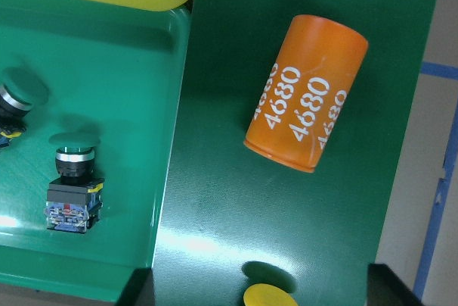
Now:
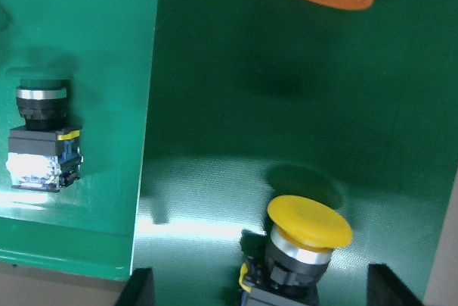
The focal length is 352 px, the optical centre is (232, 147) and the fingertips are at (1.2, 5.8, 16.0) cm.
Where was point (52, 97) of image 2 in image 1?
[84, 159]
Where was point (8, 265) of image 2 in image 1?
[32, 290]
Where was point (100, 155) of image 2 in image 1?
[117, 202]
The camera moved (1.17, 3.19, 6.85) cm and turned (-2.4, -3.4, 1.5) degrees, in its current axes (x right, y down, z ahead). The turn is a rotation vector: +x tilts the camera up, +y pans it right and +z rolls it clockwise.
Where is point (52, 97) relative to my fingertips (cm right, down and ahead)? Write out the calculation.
Same point in image 1: (84, 159)
Lens distortion: small
With the camera's turn undone = (84, 159) rotated by (2.4, 3.4, -1.5) degrees = (108, 148)
Parallax in x = 108 - 52 = 56 px
Pixels from centre = 108 - 232 = -124 px
Depth = (focal length * move right - pixels from centre * move ahead) / parallax = (352 * 1.17 - (-124) * 6.85) / 56 = (411.84 - (-849.4)) / 56 = 1261.24 / 56 = 22.5 cm
Right of the camera = (x - centre x) * depth / focal length = (52 - 232) * 22.5 / 352 = -11.5 cm
Down from the camera = (y - centre y) * depth / focal length = (97 - 147) * 22.5 / 352 = -3.2 cm
Offset = (right, down, depth) - fingertips = (-11.5, -3.2, 22.5) - (1.2, 5.8, 16.0) = (-12.7, -9.0, 6.5) cm
Would closing now pinch that exact spot? no
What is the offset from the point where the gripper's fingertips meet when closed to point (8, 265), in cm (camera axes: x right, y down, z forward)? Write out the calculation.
Same point in image 1: (32, 290)
Lens distortion: small
With the camera's turn undone = (32, 290) rotated by (2.4, 3.4, -1.5) degrees = (65, 274)
Parallax in x = 65 - 8 = 57 px
Pixels from centre = 65 - 232 = -167 px
Depth = (focal length * move right - pixels from centre * move ahead) / parallax = (352 * 1.17 - (-167) * 6.85) / 57 = (411.84 - (-1143.95)) / 57 = 1555.79 / 57 = 27.3 cm
Right of the camera = (x - centre x) * depth / focal length = (8 - 232) * 27.3 / 352 = -17.4 cm
Down from the camera = (y - centre y) * depth / focal length = (265 - 147) * 27.3 / 352 = 9.2 cm
Offset = (right, down, depth) - fingertips = (-17.4, 9.2, 27.3) - (1.2, 5.8, 16.0) = (-18.6, 3.4, 11.3) cm
Would closing now pinch that exact spot? no
